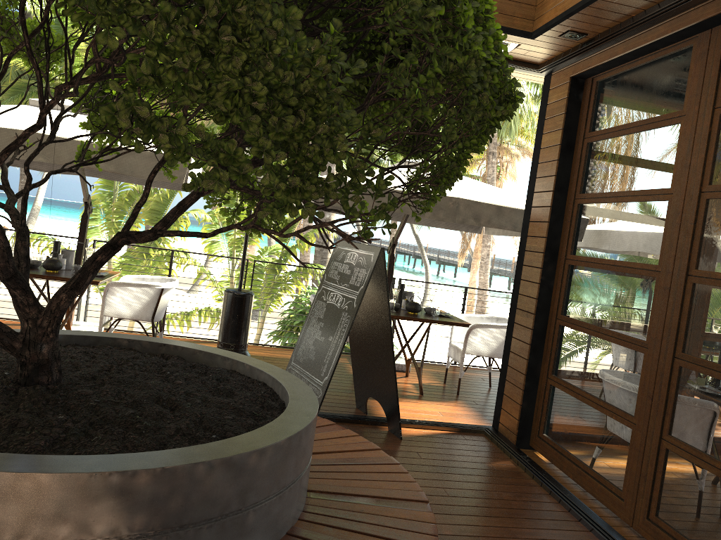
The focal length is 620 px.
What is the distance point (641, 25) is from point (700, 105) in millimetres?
677

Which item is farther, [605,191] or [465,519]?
[605,191]

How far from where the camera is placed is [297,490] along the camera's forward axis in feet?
6.45

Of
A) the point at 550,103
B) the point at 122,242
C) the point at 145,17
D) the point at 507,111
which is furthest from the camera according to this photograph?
the point at 550,103

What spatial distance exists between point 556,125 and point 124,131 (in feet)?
10.5

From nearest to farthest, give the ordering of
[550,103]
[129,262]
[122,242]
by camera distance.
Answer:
1. [122,242]
2. [550,103]
3. [129,262]

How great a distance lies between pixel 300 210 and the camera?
11.8m

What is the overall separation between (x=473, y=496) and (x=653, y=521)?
98cm

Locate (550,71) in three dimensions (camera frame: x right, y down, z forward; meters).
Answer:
(1.49, -1.47, 4.90)

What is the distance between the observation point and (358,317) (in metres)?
4.95

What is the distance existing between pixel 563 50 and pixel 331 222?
3.41 m

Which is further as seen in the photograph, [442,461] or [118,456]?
[442,461]

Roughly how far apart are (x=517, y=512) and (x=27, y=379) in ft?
9.04

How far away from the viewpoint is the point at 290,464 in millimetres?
1873

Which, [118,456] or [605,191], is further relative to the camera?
[605,191]

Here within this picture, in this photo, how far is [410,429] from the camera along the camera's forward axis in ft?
16.0

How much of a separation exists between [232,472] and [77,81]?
102 cm

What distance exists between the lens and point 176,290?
26.8 m

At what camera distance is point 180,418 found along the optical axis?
1959mm

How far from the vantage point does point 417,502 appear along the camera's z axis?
7.52 feet

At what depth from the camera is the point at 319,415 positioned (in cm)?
484

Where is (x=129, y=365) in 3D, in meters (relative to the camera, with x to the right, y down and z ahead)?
(-0.90, 0.42, 2.43)

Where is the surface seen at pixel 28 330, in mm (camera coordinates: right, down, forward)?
(-1060, 230, 1994)
